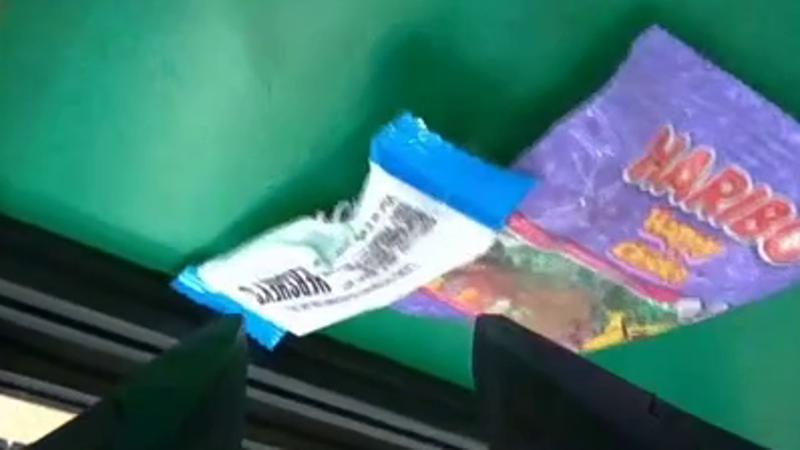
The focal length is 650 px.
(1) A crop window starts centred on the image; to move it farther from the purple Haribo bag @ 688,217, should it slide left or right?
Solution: Left.
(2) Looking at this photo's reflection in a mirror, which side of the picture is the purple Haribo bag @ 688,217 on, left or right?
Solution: Left.
